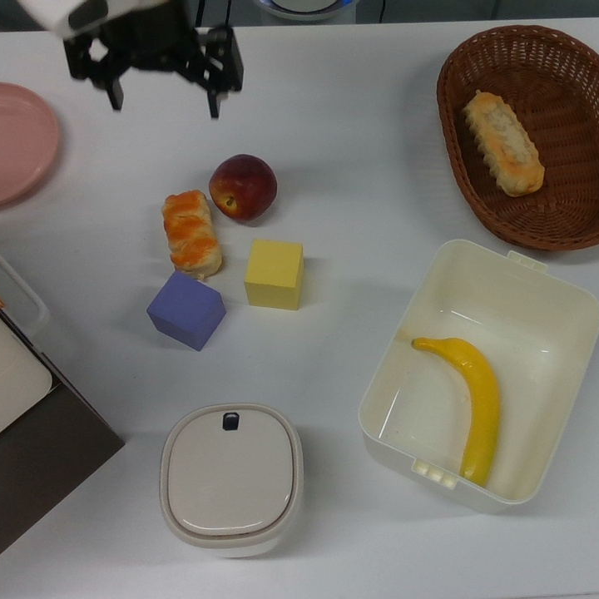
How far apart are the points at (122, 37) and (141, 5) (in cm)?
3.4
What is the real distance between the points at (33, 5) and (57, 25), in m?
0.021
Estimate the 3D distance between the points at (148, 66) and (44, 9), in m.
0.144
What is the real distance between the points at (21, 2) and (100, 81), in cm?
15.1
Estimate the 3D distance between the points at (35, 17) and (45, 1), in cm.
1.6
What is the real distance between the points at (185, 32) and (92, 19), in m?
0.094
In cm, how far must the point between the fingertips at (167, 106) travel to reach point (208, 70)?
6.6
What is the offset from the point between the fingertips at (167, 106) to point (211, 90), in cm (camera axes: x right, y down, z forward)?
5.2, -0.3, -4.3
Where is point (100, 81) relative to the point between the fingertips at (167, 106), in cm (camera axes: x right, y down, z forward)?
-4.9, -1.0, -4.9
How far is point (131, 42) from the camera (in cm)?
59.4
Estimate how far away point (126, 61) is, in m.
0.642
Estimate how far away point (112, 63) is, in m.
0.654
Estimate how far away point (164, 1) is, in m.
0.574
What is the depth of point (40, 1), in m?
0.519
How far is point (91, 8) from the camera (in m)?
0.533
